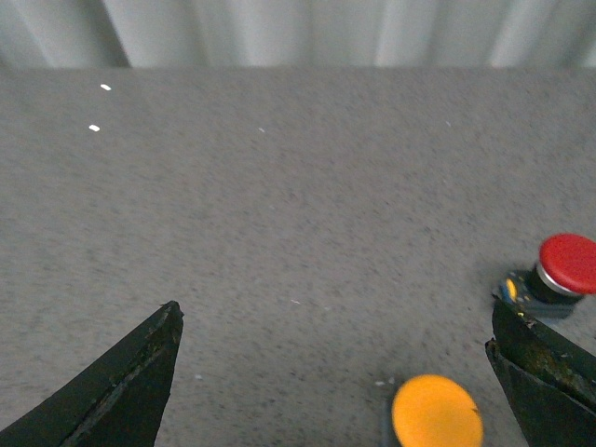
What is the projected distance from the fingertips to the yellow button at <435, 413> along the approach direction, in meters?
About 0.023 m, forward only.
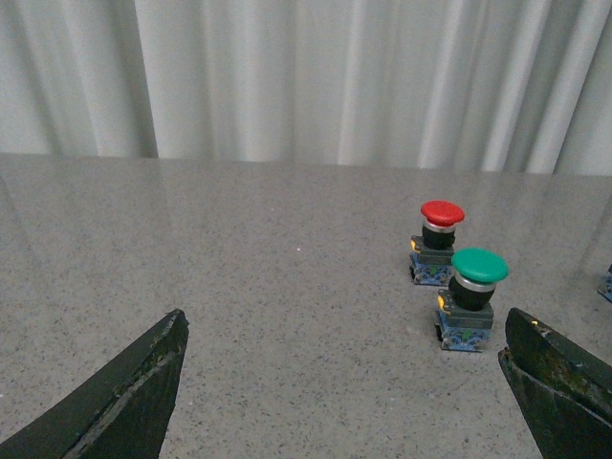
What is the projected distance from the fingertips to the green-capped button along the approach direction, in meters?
About 0.140 m, forward only.
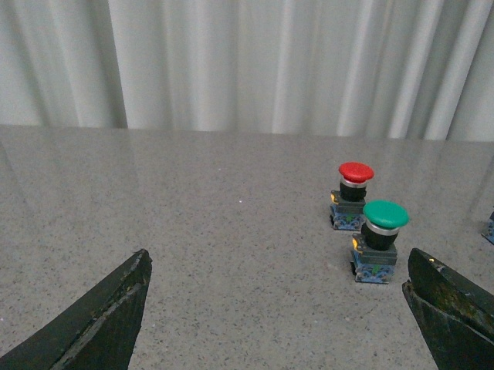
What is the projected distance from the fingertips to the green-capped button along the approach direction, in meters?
About 0.142 m, forward only.
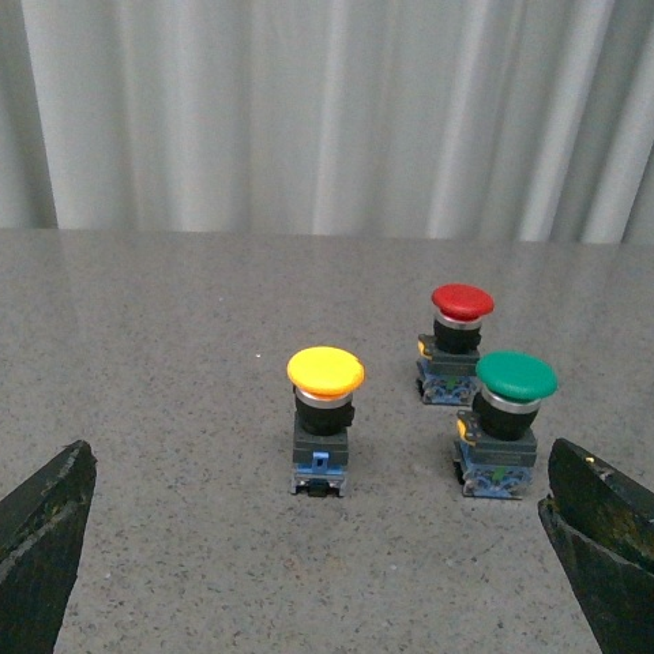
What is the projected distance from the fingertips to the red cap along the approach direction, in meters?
About 0.226 m, forward only.
